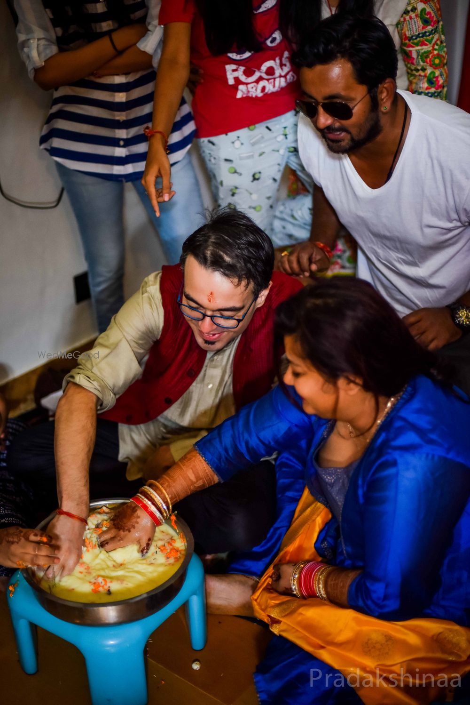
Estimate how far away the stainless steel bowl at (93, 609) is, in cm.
151.7
